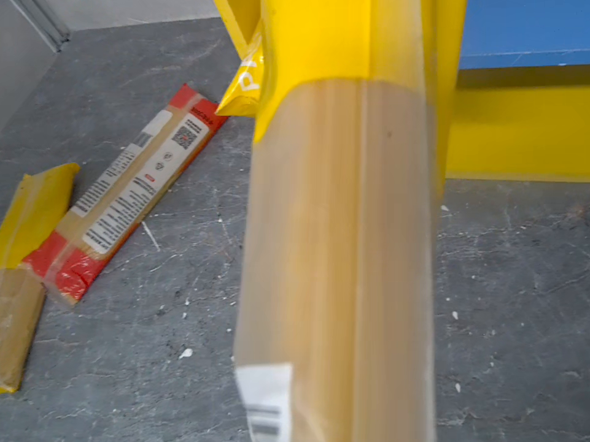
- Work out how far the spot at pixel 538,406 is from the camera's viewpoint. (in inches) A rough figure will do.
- Somewhere near 12 in.
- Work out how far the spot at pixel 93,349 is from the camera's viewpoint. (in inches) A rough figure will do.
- Somewhere near 18 in.
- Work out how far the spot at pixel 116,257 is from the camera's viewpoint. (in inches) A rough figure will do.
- Somewhere near 20 in.
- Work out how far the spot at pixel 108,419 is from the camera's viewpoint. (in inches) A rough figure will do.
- Somewhere near 16 in.
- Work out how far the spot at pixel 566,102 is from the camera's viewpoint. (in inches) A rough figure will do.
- Somewhere near 16 in.
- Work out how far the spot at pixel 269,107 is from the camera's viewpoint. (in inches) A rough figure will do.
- Somewhere near 3 in.
